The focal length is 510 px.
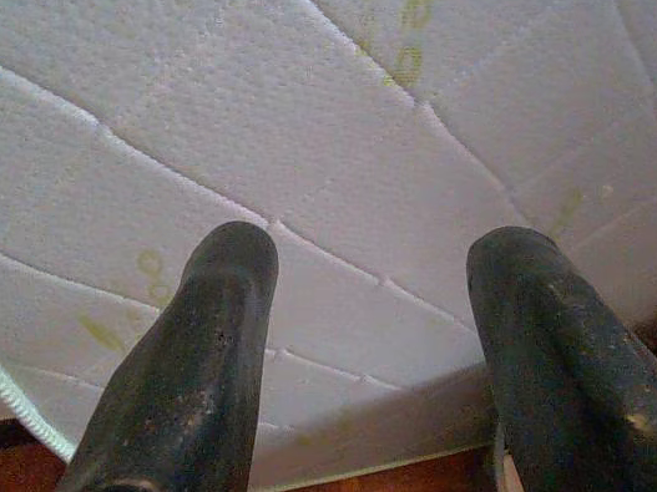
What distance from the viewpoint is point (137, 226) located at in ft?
1.00

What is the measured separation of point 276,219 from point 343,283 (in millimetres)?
86

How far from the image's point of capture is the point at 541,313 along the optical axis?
0.233 ft

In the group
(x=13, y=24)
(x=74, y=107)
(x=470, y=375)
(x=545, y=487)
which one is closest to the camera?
(x=545, y=487)

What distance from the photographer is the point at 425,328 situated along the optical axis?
44.7 cm

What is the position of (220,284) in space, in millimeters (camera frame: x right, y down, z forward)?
(-16, 6, 74)

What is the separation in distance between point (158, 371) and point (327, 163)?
9.56 inches

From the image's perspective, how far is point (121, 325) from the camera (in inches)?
14.73

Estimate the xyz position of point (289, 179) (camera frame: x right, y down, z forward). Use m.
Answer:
(-0.023, -0.039, 0.299)

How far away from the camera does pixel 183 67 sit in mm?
238

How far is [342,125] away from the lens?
10.89 inches

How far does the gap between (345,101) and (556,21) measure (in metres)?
0.12

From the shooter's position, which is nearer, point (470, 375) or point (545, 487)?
point (545, 487)

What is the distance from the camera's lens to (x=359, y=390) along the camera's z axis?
1.668 ft

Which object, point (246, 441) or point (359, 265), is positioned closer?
point (246, 441)

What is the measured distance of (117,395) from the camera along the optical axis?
6.1cm

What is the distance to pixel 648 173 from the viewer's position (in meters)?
0.35

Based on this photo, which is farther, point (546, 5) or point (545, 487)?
point (546, 5)

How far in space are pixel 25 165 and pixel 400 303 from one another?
277mm

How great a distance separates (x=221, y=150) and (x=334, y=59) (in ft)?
0.26

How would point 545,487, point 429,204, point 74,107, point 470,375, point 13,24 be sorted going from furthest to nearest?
point 470,375 > point 429,204 > point 74,107 > point 13,24 > point 545,487

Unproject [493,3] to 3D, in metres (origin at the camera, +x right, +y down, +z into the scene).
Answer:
(0.080, -0.118, 0.239)
